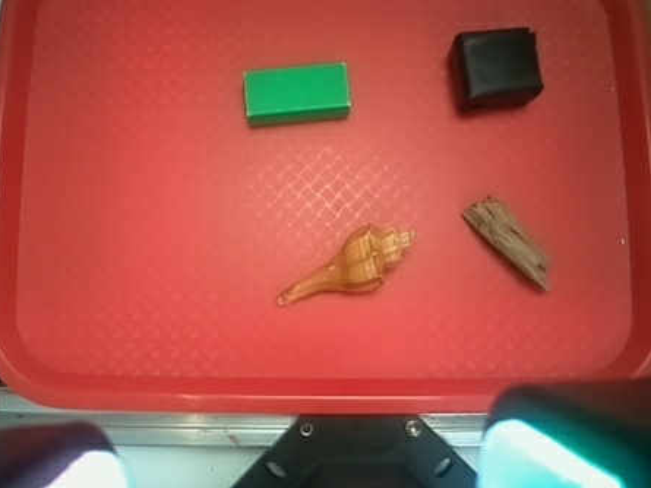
[INFO] the green block near <294, 92> longest dimension: 6 cm
[INFO] estimated width of the black block near <496, 67>: 5 cm
[INFO] width (the green block near <294, 92>): 3 cm
[INFO] point-to-point distance the whole red tray near <15, 192>–the shell near <350, 265>: 21 cm
